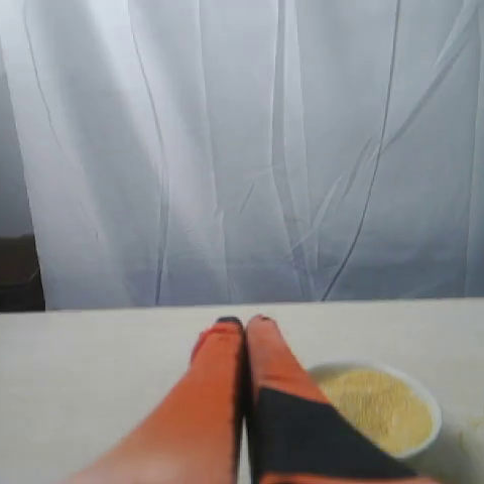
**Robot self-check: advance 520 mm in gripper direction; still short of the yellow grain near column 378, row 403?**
no

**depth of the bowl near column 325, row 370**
458 mm

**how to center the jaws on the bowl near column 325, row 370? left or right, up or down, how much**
right by 75 mm, then down by 219 mm

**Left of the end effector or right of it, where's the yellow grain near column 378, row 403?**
right

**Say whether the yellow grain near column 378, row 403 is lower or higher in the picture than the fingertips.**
lower

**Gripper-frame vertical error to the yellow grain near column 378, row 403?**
down by 218 mm

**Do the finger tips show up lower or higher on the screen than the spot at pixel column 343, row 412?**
higher

